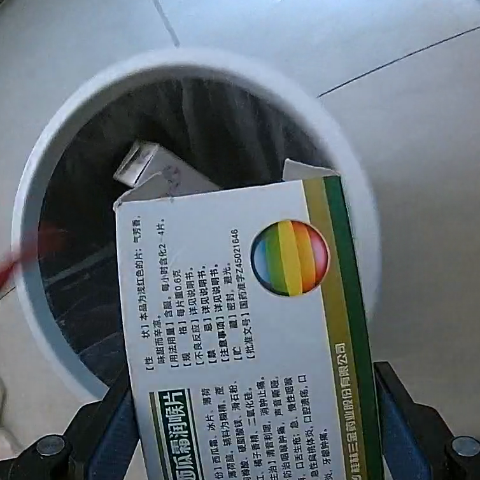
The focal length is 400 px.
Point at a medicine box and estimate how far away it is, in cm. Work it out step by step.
Position in the image: (253, 343)
Opposite edges: (129, 371), (366, 335)
Size in the image = sqrt((366 - 129)**2 + (371 - 335)**2) = 240 px
Real size ~ 5.8 cm
Depth = focal length * real size / size in the image = 400 * 5.8 / 240 = 9.7 cm
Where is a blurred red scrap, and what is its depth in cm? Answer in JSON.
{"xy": [30, 253], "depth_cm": 24.4}
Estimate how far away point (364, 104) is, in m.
0.395
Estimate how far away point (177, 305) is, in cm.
9.3
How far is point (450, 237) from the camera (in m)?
0.386
